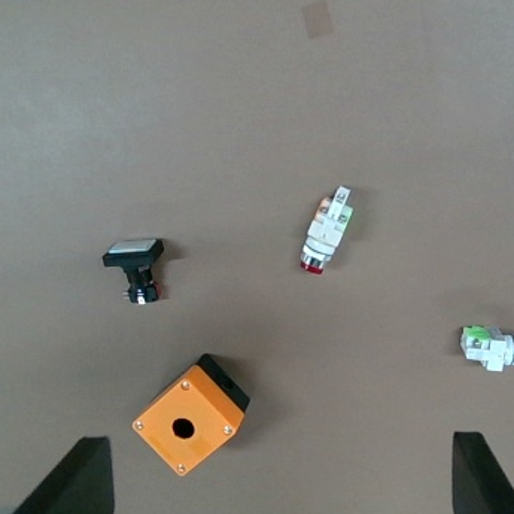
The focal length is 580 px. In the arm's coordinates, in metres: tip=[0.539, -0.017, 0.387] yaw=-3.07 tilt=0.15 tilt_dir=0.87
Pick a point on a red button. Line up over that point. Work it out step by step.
Red button: at (324, 230)
Going straight down, the gripper lands at: (356, 212)
Gap right in the image ≈ -0.028 m
Gap up in the image ≈ -0.009 m
Image right, in the arm's axes = (cos(yaw), sin(yaw)) = (cos(-3.07), sin(-3.07)) = (-0.997, -0.072)
Image up, in the arm's axes = (-sin(yaw), cos(yaw)) = (0.072, -0.997)
Move = gap right × image right + gap up × image up = -0.028 × (-0.997, -0.072) + (-0.009) × (0.072, -0.997) = (0.027, 0.011) m
New position = tip + move = (0.539, -0.017) + (0.027, 0.011) = (0.566, -0.006) m
Distance to move = √(0.027² + 0.011²) = 0.029 m
Lined up before the move (within 0.02 m)? 0.029 ≥ 0.02, so no
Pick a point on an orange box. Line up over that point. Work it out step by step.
Orange box: at (188, 411)
Going straight down, the gripper lands at: (356, 212)
Gap right in the image ≈ -0.156 m
Gap up in the image ≈ -0.178 m
Image right, in the arm's axes = (cos(yaw), sin(yaw)) = (cos(-3.07), sin(-3.07)) = (-0.997, -0.072)
Image up, in the arm's axes = (-sin(yaw), cos(yaw)) = (0.072, -0.997)
Move = gap right × image right + gap up × image up = -0.156 × (-0.997, -0.072) + (-0.178) × (0.072, -0.997) = (0.143, 0.189) m
New position = tip + move = (0.539, -0.017) + (0.143, 0.189) = (0.682, 0.172) m
Distance to move = √(0.143² + 0.189²) = 0.237 m
Lined up before the move (within 0.02 m)? 0.237 ≥ 0.02, so no
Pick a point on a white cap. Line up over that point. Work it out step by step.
White cap: at (137, 270)
Going straight down, the gripper lands at: (356, 212)
Gap right in the image ≈ -0.212 m
Gap up in the image ≈ -0.052 m
Image right, in the arm's axes = (cos(yaw), sin(yaw)) = (cos(-3.07), sin(-3.07)) = (-0.997, -0.072)
Image up, in the arm's axes = (-sin(yaw), cos(yaw)) = (0.072, -0.997)
Move = gap right × image right + gap up × image up = -0.212 × (-0.997, -0.072) + (-0.052) × (0.072, -0.997) = (0.208, 0.067) m
New position = tip + move = (0.539, -0.017) + (0.208, 0.067) = (0.747, 0.050) m
Distance to move = √(0.208² + 0.067²) = 0.219 m
Lined up before the move (within 0.02 m)? 0.219 ≥ 0.02, so no
